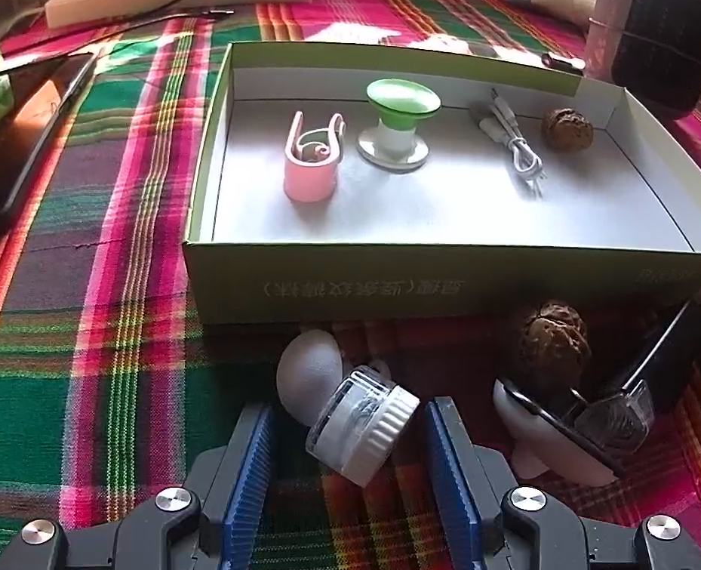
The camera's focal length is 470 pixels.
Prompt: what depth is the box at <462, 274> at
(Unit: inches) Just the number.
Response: 5.3

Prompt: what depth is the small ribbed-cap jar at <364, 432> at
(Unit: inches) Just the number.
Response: 4.0

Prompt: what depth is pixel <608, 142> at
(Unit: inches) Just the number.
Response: 10.0

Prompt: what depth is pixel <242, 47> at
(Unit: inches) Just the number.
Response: 8.1

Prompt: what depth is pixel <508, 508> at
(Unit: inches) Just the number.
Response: 3.0

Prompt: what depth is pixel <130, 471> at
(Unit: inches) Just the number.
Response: 4.4

